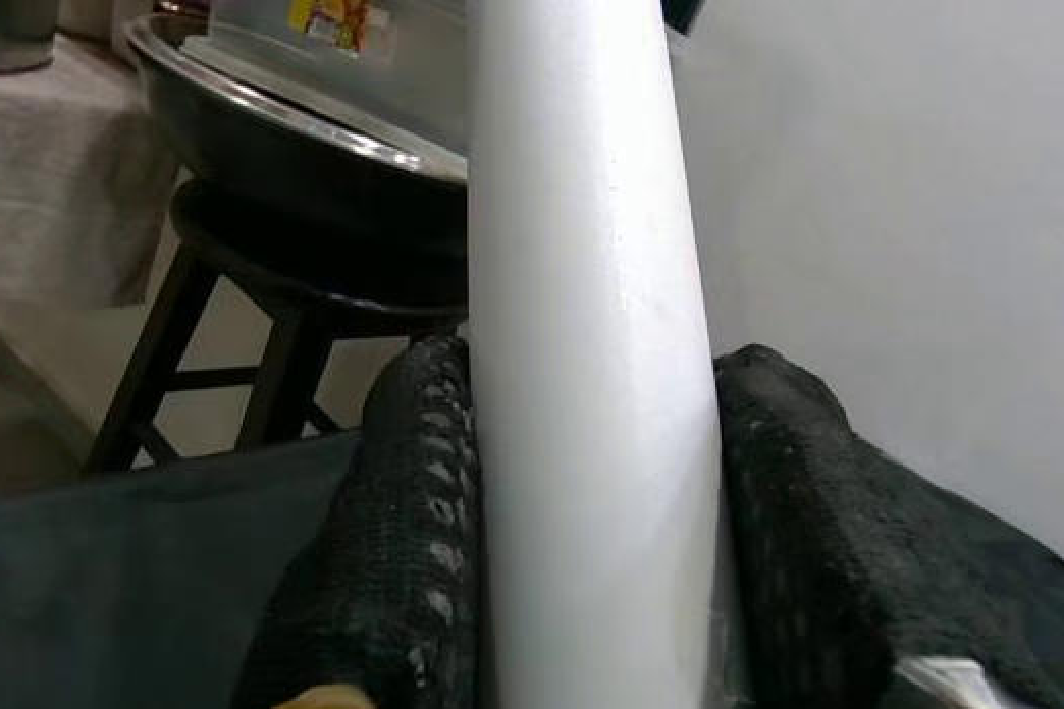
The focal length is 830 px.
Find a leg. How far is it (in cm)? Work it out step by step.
Location: (586, 259)
Edge pixels: (469, 345), (707, 338)
Size in the image = sqrt((707 - 469)**2 + (345 - 338)**2) = 238 px
Physical size ~ 2.4 cm
Depth = focal length * physical size / size in the image = 830 * 2.4 / 238 = 8.4 cm
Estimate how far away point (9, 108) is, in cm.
63.3
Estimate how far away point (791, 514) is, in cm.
6.4
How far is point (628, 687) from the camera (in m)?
0.066
